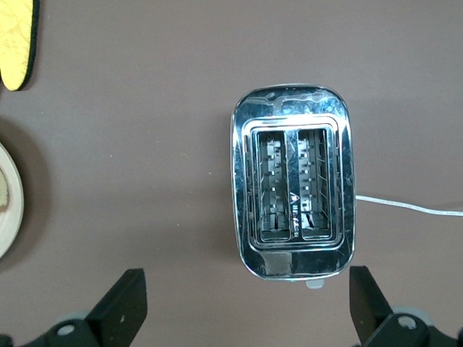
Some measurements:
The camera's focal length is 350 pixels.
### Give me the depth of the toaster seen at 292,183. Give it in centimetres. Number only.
44.3

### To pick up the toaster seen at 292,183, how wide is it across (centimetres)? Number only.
15.5

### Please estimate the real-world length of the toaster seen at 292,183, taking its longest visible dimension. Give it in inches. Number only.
9.8

